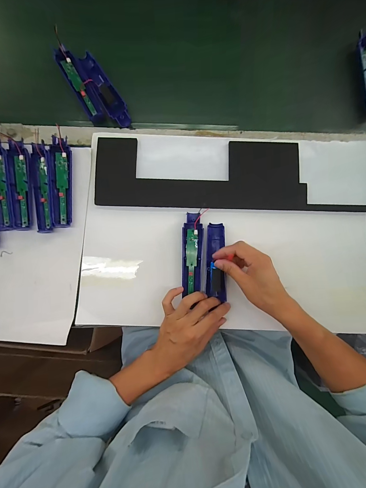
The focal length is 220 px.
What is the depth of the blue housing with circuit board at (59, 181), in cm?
41.4
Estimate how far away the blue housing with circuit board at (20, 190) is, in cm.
41.0
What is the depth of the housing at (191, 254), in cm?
40.7
